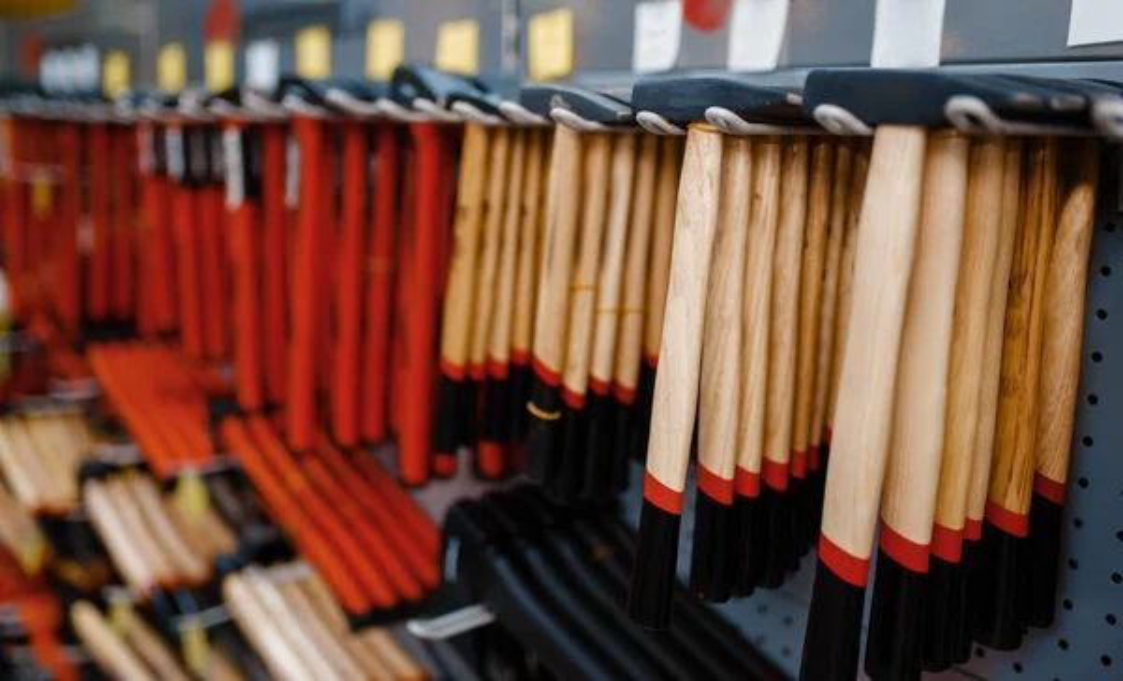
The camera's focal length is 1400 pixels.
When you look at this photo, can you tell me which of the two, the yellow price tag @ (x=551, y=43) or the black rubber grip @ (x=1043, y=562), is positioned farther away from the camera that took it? The yellow price tag
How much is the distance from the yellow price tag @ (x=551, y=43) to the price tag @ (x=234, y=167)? 0.38 metres
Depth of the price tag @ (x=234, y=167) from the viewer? 1.47 metres
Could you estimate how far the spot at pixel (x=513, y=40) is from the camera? 1.37 metres
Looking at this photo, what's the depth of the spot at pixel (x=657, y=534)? 0.96 metres
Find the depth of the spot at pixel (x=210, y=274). 1.61 metres
